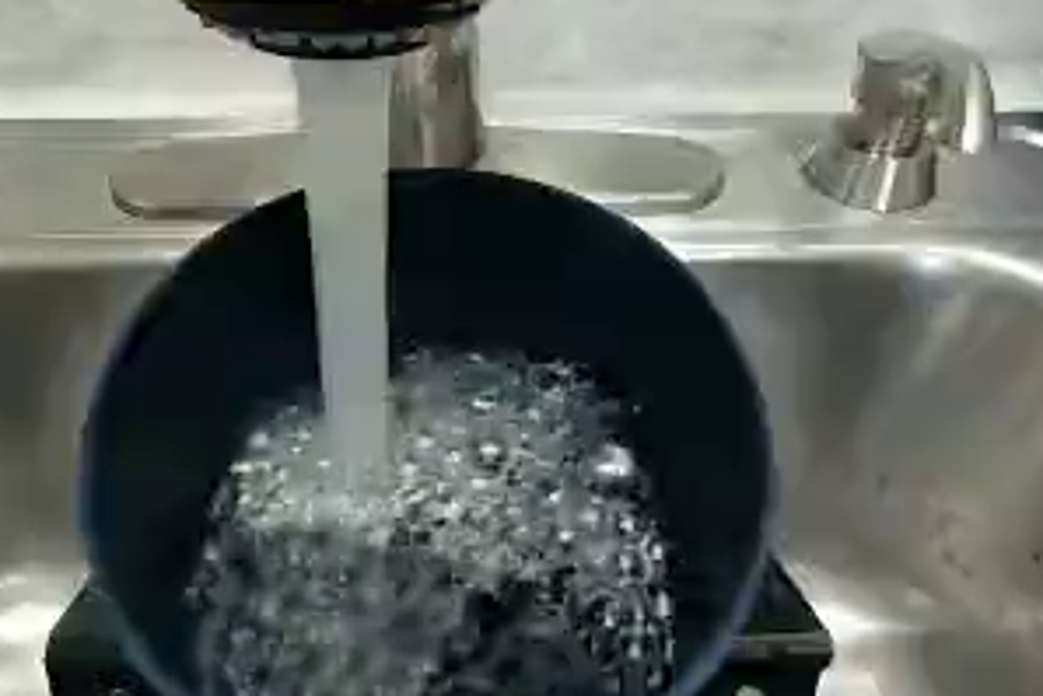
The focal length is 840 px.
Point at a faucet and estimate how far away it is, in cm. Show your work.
Location: (922, 89)
Endpoints: (868, 208), (951, 42)
Size in pixels = √((951 - 868)² + (208 - 42)²) = 186 px
Actual size ≈ 7.1 cm
Distance = focal length · actual size / size in pixels = 840 · 7.1 / 186 = 32.1 cm
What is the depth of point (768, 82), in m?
0.41
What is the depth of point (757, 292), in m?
0.34
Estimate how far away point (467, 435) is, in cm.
14.8
